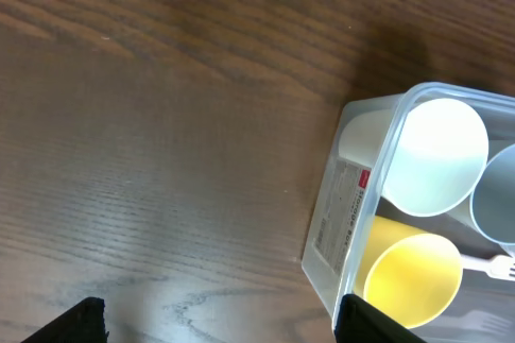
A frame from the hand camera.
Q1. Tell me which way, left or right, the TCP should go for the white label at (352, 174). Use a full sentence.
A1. To center on the white label at (352, 174), the arm must translate right.

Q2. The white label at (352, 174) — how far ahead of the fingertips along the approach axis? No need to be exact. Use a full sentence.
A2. The forward offset of the white label at (352, 174) from the gripper's fingertips along the gripper's pointing direction is 16 cm.

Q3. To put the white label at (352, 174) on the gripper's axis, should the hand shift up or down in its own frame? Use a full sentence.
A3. For pointing at the white label at (352, 174), the required vertical shift in the tool frame is down.

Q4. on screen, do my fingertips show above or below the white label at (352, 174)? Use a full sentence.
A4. The fingertips appear below the white label at (352, 174) in the camera image.

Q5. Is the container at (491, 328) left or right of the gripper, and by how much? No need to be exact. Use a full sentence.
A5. The lateral move that lines the hand up with the container at (491, 328) is 31 cm to the right.

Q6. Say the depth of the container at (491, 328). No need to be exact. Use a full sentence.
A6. In camera coordinates, the container at (491, 328) has a depth of 38 cm.

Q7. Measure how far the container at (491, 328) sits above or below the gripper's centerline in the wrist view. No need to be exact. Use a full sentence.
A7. Relative to where the jaws point in the wrist view, the container at (491, 328) is 23 cm down.

